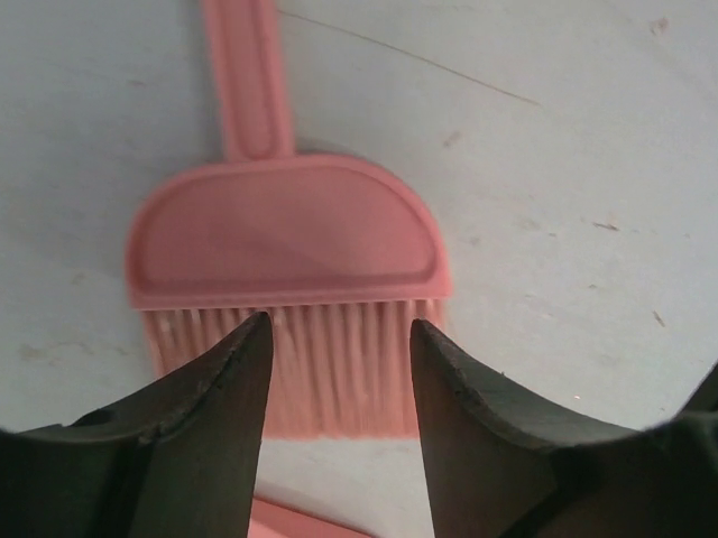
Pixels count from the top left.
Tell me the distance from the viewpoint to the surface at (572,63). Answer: 14.3 centimetres
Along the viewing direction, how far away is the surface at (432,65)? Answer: 14.9 centimetres
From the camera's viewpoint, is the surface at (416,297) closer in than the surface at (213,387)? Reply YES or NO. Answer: NO
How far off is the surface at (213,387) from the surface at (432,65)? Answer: 11.5 centimetres
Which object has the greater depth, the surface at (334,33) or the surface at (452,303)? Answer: the surface at (452,303)
